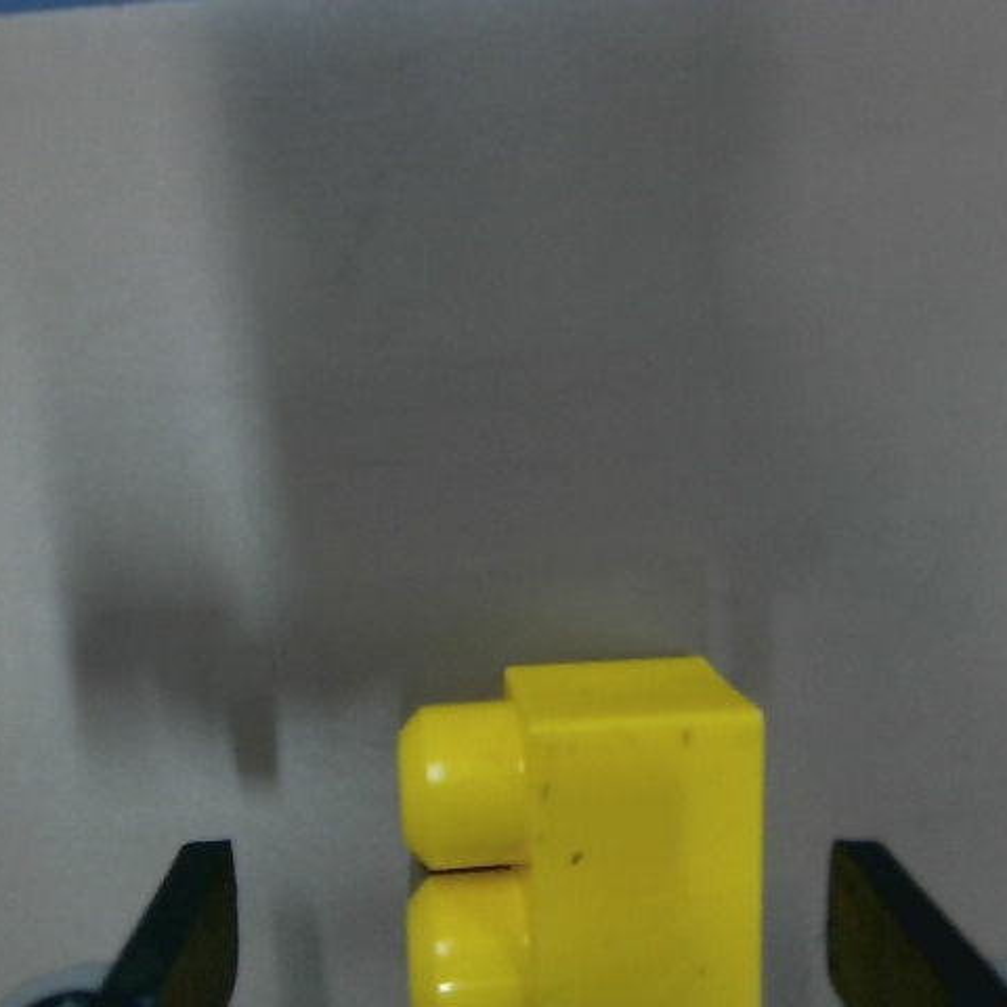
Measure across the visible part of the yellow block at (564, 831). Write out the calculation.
True size ≈ 5.7 cm
Edge pixels: (403, 831), (762, 831)
Apparent size = 762 - 403 = 359 px
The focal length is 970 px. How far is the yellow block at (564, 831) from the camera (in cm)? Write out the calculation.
Depth = focal length * true size / apparent size = 970 * 5.7 / 359 = 15.4 cm
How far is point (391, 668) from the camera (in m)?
0.18
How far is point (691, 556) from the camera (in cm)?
17.9
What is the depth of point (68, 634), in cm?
17.2
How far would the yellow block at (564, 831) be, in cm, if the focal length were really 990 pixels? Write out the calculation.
Depth = focal length * true size / apparent size = 990 * 5.7 / 359 = 15.7 cm
